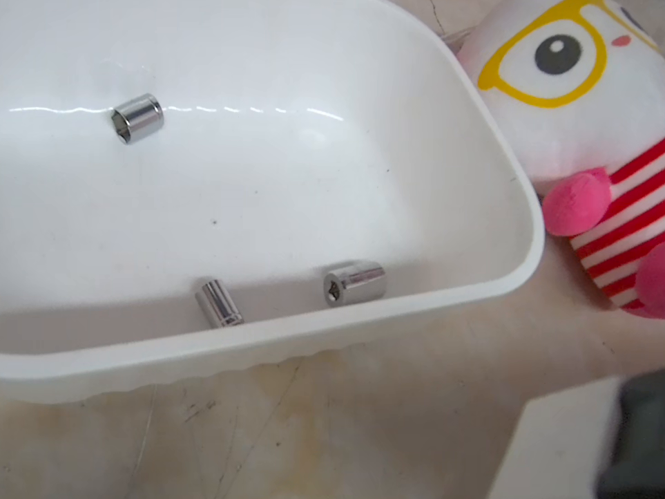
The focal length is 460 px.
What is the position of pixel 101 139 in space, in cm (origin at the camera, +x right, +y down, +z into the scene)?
(-11.5, -5.1, 22.1)

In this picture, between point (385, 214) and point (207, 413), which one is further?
point (385, 214)

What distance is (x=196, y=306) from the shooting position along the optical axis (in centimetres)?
19.8

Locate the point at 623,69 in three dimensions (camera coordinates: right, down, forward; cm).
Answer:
(14.2, -8.2, 27.7)

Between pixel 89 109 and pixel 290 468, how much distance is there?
188 millimetres

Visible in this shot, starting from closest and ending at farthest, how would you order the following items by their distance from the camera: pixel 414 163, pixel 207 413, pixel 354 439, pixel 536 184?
1. pixel 207 413
2. pixel 354 439
3. pixel 414 163
4. pixel 536 184

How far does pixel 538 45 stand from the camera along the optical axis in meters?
0.282

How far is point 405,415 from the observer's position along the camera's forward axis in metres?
0.218

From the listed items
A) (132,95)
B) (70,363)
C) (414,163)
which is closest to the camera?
(70,363)

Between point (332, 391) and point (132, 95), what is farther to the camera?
point (132, 95)

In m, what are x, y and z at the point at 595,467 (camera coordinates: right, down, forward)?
(0.040, 0.033, 0.078)

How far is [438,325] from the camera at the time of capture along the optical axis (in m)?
0.254

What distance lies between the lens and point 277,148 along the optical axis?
266mm

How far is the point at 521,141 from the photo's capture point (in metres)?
0.283

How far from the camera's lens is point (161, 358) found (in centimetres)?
11.8

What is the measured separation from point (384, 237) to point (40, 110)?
185mm

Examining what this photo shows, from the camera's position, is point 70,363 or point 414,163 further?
point 414,163

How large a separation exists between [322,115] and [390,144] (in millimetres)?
43

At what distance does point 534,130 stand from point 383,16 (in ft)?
0.324

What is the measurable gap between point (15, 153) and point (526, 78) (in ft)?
0.854

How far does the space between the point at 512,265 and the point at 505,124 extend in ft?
0.354

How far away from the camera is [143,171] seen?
0.222m

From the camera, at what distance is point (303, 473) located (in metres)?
0.183
